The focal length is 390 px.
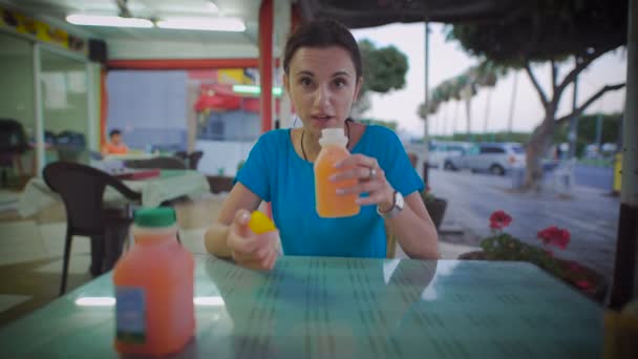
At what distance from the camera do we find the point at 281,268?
105cm

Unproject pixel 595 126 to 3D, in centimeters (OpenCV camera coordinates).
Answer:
(2104, -403, 2944)

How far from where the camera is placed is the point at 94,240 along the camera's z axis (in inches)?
119

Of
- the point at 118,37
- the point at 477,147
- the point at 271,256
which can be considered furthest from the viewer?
the point at 477,147

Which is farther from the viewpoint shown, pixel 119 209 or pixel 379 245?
pixel 119 209

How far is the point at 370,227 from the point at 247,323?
683 millimetres

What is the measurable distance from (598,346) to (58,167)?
2.98 meters

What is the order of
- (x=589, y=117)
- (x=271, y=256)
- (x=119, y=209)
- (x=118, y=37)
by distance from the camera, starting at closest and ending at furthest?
(x=271, y=256) < (x=119, y=209) < (x=118, y=37) < (x=589, y=117)

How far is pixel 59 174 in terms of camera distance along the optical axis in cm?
262

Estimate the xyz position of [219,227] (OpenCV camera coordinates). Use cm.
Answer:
(-29, 14, 113)

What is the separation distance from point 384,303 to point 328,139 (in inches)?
14.1

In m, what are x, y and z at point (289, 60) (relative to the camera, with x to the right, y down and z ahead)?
(-0.10, -0.38, 1.23)

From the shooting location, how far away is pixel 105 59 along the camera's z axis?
9.05 m

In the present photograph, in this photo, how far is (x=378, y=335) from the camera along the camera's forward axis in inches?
25.7

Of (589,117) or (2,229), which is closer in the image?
(2,229)

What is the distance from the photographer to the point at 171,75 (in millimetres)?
13266

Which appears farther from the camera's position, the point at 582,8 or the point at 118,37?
the point at 118,37

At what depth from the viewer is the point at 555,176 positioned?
9742mm

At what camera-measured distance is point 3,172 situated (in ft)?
23.2

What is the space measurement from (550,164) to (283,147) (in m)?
10.6

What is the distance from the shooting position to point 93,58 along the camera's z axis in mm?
8773

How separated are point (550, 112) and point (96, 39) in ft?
32.4

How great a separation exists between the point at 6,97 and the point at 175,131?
5.87 metres
